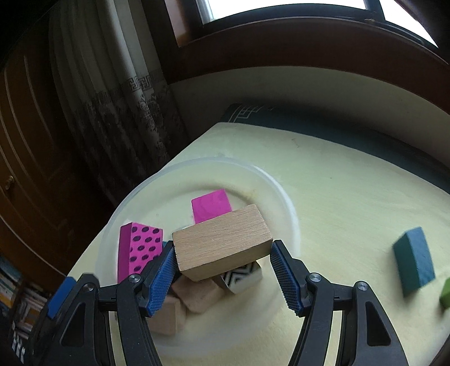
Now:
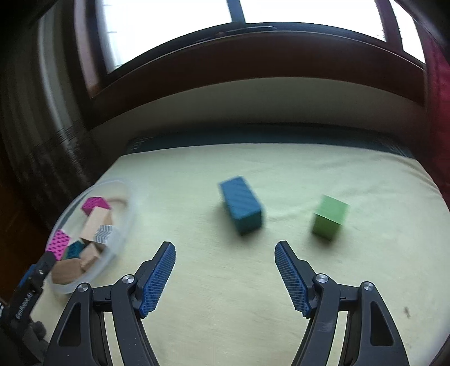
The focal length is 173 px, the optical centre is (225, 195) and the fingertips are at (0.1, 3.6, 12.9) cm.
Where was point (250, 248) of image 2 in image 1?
[409, 312]
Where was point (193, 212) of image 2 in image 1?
[361, 253]
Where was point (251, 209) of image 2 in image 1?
[429, 277]
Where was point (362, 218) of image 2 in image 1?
out of view
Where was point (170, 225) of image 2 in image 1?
[336, 265]
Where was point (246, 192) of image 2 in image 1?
[427, 253]
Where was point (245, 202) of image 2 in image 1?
[426, 266]
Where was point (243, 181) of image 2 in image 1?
[423, 236]
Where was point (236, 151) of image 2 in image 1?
[386, 174]
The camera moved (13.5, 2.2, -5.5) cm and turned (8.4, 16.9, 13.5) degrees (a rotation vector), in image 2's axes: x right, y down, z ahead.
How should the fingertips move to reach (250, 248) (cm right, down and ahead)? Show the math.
In image 1: (409, 312)
Lens distortion: too large to triangulate
Estimated depth ≈ 15.7 cm
Right of the camera ≈ 2.3 cm
Down from the camera ≈ 5.0 cm
From the fingertips = (right, down, depth) − fingertips = (2.3, 5.0, 15.7) − (0.1, 3.6, 12.9) = (2.2, 1.4, 2.8) cm
Would closing now pinch that exact spot? no
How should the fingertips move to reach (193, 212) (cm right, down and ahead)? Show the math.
In image 1: (361, 253)
Lens distortion: too large to triangulate
Estimated depth ≈ 20.6 cm
Right of the camera = (x − centre x) × depth / focal length = (193 − 225) × 20.6 / 173 = -3.8 cm
Down from the camera = (y − centre y) × depth / focal length = (212 − 195) × 20.6 / 173 = 2.0 cm
From the fingertips = (right, down, depth) − fingertips = (-3.8, 2.0, 20.6) − (0.1, 3.6, 12.9) = (-3.9, -1.6, 7.7) cm
Would closing now pinch that exact spot? no
